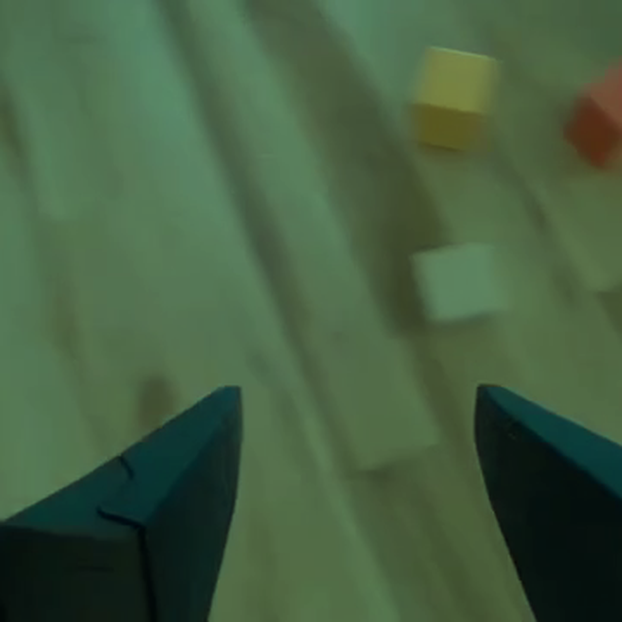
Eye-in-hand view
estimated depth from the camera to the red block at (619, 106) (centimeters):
23.4
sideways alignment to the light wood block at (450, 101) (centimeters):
4.9 right
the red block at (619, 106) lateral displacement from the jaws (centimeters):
11.8 right
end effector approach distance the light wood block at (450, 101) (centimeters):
16.4
